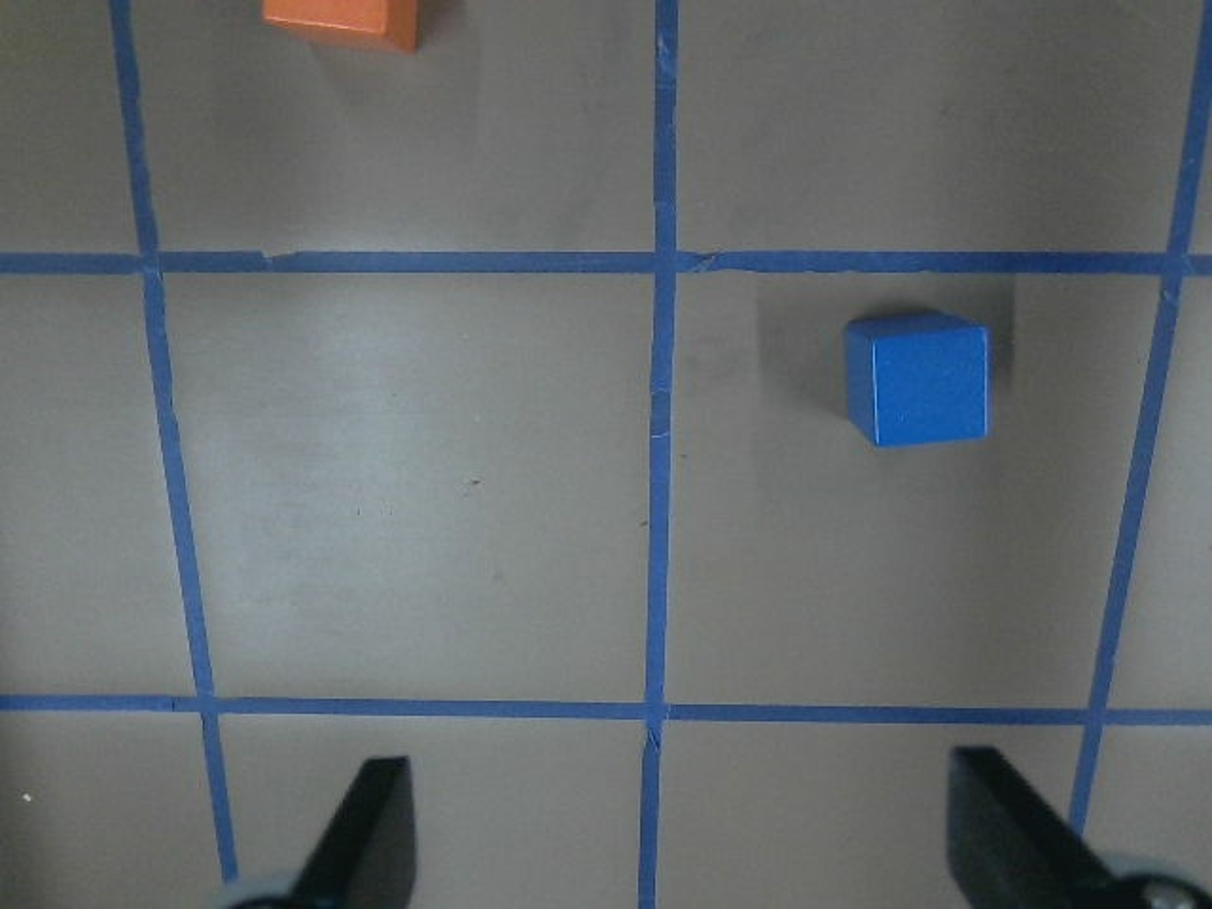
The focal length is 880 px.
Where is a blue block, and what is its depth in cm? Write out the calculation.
Pixel: (915, 368)
Edges: (847, 382), (987, 375)
Span in the image = √((987 − 847)² + (382 − 375)²) = 140 px
Real span ≈ 6.1 cm
Depth = focal length × real span / span in the image = 880 × 6.1 / 140 = 38.3 cm
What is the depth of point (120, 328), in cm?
42.8
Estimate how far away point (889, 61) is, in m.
0.386
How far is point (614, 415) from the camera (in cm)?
43.5
